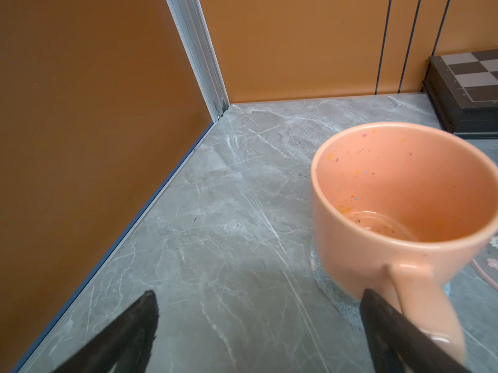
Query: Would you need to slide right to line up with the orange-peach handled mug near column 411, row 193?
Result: yes
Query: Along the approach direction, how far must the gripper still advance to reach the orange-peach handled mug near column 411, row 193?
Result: 7.6 centimetres
